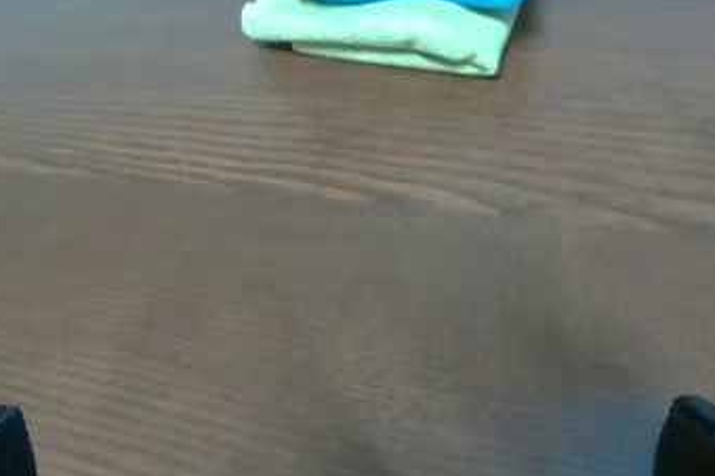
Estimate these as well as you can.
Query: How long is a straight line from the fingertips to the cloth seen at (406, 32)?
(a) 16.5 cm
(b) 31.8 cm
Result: (b)
